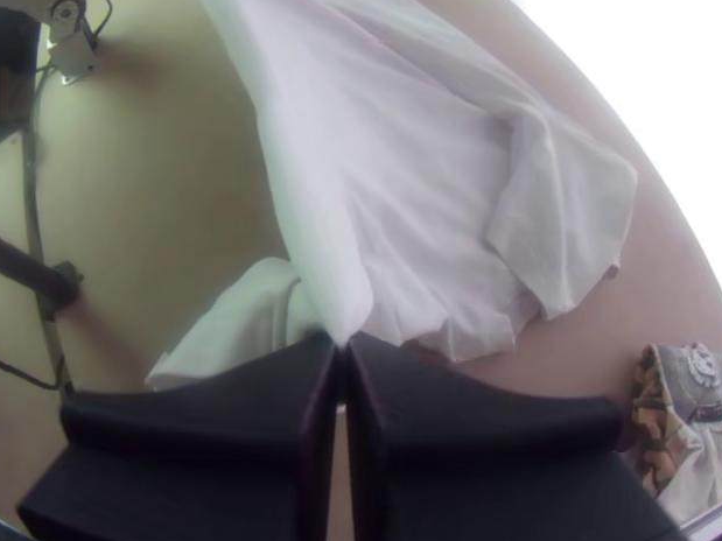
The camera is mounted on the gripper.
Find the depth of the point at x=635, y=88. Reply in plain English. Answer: The camera sees the point at x=635, y=88 at a depth of 0.591 m.
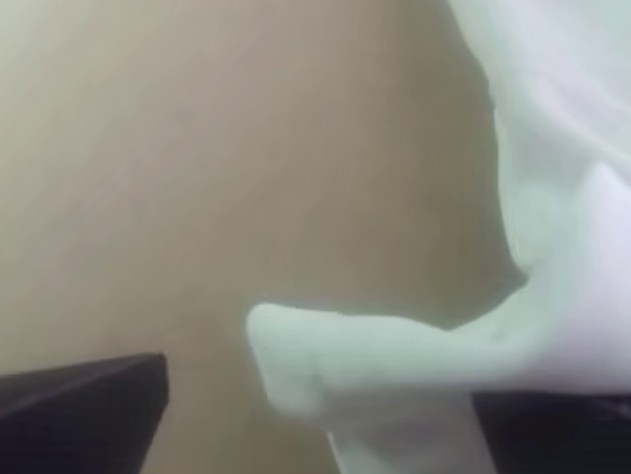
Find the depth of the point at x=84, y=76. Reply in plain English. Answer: The camera sees the point at x=84, y=76 at a depth of 0.175 m.
